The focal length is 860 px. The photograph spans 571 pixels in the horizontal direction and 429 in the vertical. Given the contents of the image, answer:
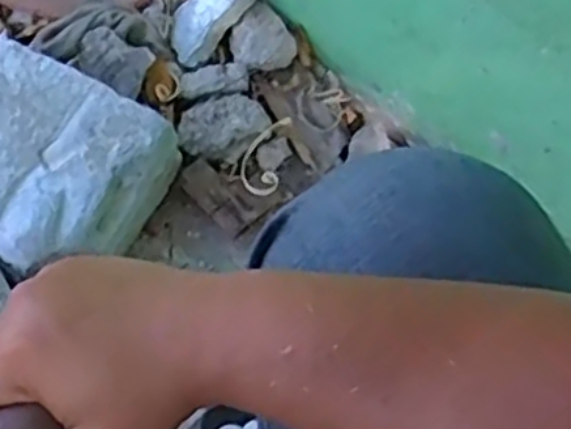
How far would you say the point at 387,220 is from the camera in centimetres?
43.5

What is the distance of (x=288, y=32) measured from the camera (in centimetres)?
90.2

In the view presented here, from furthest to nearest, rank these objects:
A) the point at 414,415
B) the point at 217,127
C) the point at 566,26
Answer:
the point at 217,127, the point at 566,26, the point at 414,415

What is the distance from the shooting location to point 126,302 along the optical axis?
14.13 inches

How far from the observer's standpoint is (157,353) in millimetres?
350

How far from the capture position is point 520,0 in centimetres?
71.2

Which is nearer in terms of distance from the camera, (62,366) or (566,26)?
(62,366)

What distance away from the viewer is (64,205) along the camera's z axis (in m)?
0.785

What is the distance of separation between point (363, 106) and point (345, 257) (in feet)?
1.755

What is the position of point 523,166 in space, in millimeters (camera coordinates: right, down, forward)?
(221, -46, 856)

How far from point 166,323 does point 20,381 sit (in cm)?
6.5

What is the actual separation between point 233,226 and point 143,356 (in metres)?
0.518

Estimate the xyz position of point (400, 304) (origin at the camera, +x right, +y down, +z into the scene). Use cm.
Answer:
(4.5, 3.6, 35.6)

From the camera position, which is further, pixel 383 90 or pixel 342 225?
pixel 383 90

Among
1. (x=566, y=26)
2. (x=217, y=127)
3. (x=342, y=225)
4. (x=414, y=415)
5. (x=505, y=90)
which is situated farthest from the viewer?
(x=217, y=127)

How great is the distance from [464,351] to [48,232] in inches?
20.69

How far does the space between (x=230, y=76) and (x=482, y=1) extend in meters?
0.280

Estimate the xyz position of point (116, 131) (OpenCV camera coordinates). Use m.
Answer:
(-0.162, -0.080, 0.814)

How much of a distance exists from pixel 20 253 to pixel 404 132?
41.7 cm

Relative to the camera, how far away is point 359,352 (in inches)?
13.57

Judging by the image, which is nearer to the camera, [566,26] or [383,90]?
[566,26]

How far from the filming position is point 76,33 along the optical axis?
0.891m

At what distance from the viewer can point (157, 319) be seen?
354 mm
